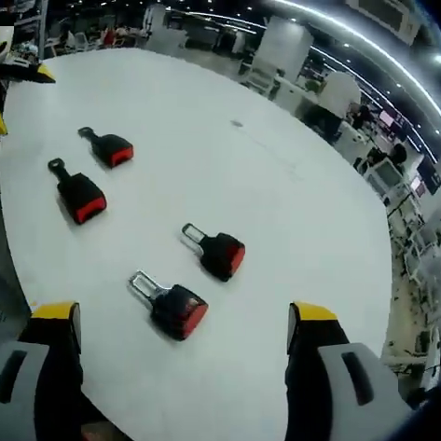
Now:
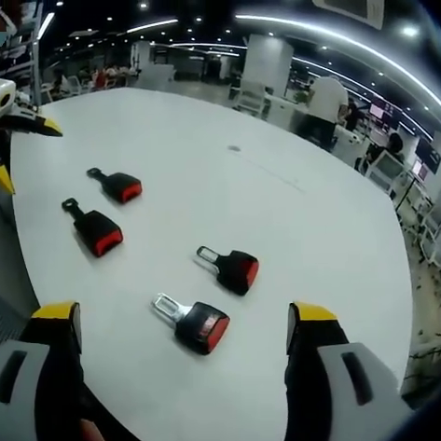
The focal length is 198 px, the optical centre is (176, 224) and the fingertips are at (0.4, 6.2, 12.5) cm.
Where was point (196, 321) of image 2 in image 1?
[174, 305]
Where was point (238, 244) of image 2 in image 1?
[225, 227]
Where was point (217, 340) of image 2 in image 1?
[194, 327]
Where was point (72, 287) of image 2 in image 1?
[49, 256]
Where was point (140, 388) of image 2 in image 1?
[114, 369]
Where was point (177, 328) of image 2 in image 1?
[154, 310]
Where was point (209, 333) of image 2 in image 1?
[186, 319]
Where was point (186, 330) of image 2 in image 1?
[163, 313]
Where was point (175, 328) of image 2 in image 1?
[152, 310]
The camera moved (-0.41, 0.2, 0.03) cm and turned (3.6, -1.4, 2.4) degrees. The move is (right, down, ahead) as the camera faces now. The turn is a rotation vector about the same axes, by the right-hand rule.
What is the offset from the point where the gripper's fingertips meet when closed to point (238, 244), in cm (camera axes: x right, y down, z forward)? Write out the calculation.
Match in image 1: (225, 227)
Lens distortion: small
With the camera's turn undone = (225, 227) rotated by (-3.6, 1.4, -2.4) degrees = (231, 237)
Parallax in x = 231 - 238 = -7 px, too small to triangulate
Estimated depth ≈ 31.4 cm
Right of the camera ≈ 10.2 cm
Down from the camera ≈ 3.4 cm
From the fingertips = (right, down, depth) - fingertips = (10.2, 3.4, 31.4) - (0.4, 6.2, 12.5) = (9.8, -2.8, 18.9) cm
Is that point where the fingertips would close? no
